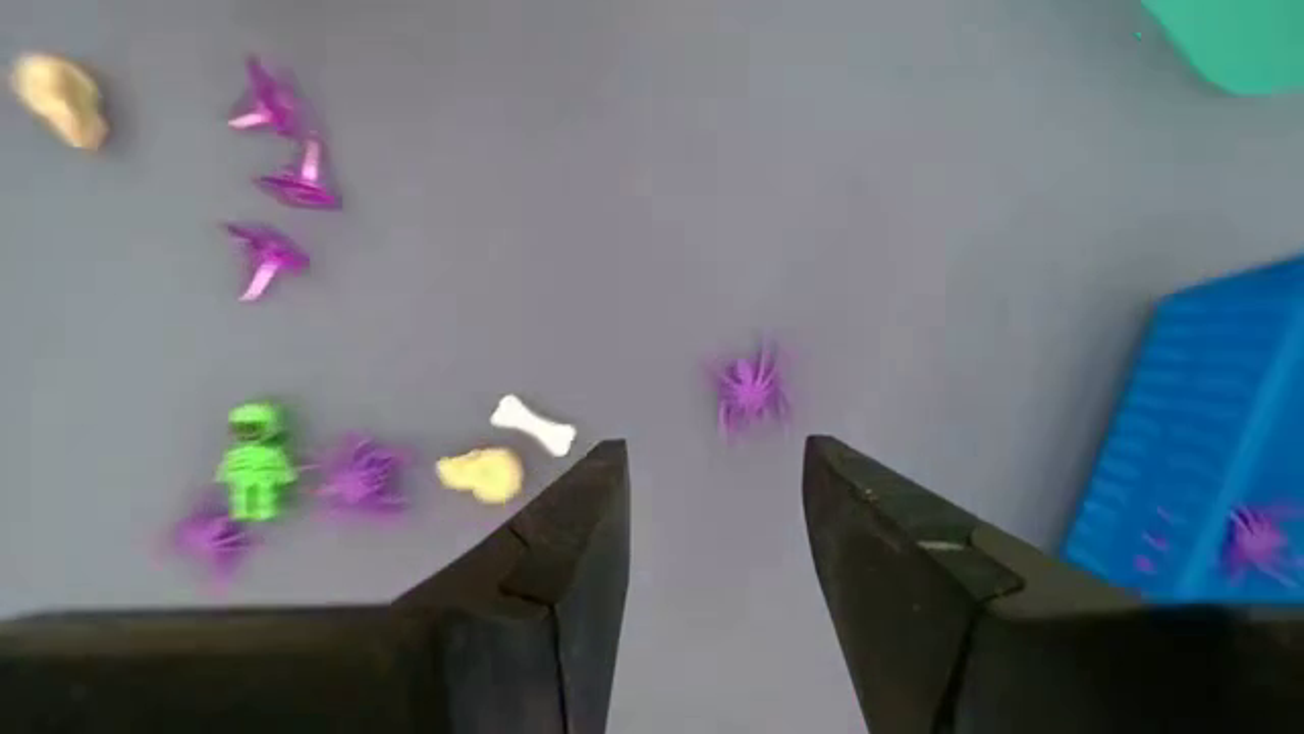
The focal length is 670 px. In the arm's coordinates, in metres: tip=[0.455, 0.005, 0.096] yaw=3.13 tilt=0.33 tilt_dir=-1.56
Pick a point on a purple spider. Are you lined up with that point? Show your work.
Purple spider: at (748, 384)
Spot straight below the gripper: (692, 416)
Error right in the image ~ 0.017 m
Error up in the image ~ 0.009 m
Image right, in the arm's axes = (cos(yaw), sin(yaw)) = (cos(3.13), sin(3.13)) = (-1.000, 0.012)
Image up, in the arm's axes = (-sin(yaw), cos(yaw)) = (-0.012, -1.000)
Move = error right * image right + error up * image up = 0.017 * (-1.000, 0.012) + 0.009 * (-0.012, -1.000) = (-0.017, -0.009) m
Goal = tip + move = (0.455, 0.005) + (-0.017, -0.009) = (0.438, -0.004) m
Distance to move = sqrt((-0.017)**2 + (-0.009)**2) = 0.019 m
Lined up (within 0.02 m)? 0.019 < 0.02, so yes
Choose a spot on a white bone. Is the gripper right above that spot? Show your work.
White bone: at (514, 416)
Spot straight below the gripper: (692, 416)
Error right in the image ~ -0.053 m
Error up in the image ~ -0.001 m
Image right, in the arm's axes = (cos(yaw), sin(yaw)) = (cos(3.13), sin(3.13)) = (-1.000, 0.012)
Image up, in the arm's axes = (-sin(yaw), cos(yaw)) = (-0.012, -1.000)
Move = error right * image right + error up * image up = -0.053 * (-1.000, 0.012) + (-0.001) * (-0.012, -1.000) = (0.053, 0.000) m
Goal = tip + move = (0.455, 0.005) + (0.053, 0.000) = (0.508, 0.005) m
Distance to move = sqrt(0.053**2 + 0.000**2) = 0.053 m
Lined up (within 0.02 m)? 0.053 >= 0.02, so no
